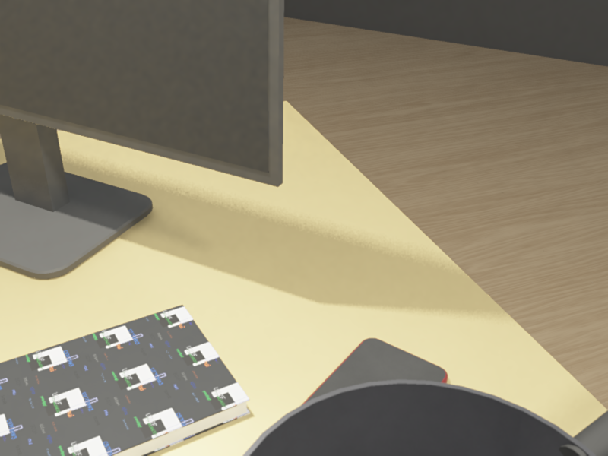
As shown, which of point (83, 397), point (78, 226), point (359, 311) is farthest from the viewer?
point (78, 226)

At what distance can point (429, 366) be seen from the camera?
1.814 ft

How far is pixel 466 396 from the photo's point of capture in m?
0.384

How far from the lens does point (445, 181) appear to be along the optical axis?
7.722ft

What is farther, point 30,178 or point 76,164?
point 76,164

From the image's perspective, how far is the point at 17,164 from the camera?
0.730 meters

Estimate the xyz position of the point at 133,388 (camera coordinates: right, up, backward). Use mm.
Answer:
(-127, -120, -517)

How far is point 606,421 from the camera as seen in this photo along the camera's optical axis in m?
0.362

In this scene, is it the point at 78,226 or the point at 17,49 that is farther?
the point at 78,226

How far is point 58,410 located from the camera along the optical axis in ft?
1.633

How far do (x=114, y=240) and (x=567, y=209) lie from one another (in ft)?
5.956

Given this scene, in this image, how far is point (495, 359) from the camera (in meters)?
0.574

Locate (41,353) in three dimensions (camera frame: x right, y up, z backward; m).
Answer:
(-0.207, -0.099, -0.547)

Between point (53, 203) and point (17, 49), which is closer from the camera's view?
point (17, 49)

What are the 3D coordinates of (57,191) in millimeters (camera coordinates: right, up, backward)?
(-262, 38, -739)

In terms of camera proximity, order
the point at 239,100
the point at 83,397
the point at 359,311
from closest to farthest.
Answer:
the point at 83,397
the point at 239,100
the point at 359,311

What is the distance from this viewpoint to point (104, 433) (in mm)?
480

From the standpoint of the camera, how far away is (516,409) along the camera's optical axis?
373 mm

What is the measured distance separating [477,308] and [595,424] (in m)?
0.269

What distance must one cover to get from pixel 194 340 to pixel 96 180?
13.30 inches

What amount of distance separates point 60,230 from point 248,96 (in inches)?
11.17

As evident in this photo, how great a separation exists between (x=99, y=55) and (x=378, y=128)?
2.194 meters

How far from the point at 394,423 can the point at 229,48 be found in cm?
30.2
